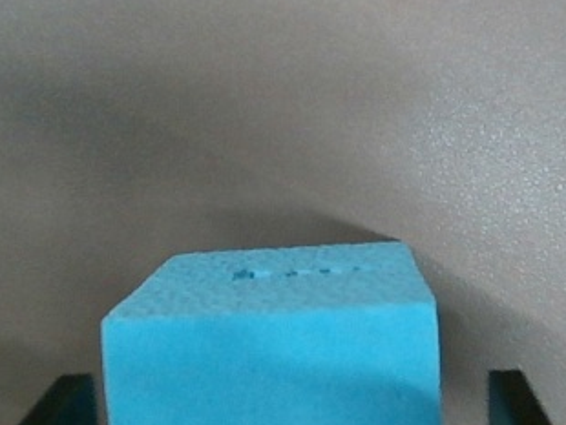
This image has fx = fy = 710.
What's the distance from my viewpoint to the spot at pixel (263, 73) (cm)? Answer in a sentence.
The spot at pixel (263, 73) appears at a camera distance of 17.7 centimeters.
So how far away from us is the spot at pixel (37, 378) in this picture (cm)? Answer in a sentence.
The spot at pixel (37, 378) appears at a camera distance of 19.2 centimeters.
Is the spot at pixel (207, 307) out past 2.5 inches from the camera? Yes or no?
yes
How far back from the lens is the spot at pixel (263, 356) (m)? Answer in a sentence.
The spot at pixel (263, 356) appears at a camera distance of 0.126 meters.
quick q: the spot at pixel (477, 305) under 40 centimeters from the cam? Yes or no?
yes
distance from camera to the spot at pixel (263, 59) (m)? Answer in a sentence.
The camera sees the spot at pixel (263, 59) at a depth of 0.176 meters.
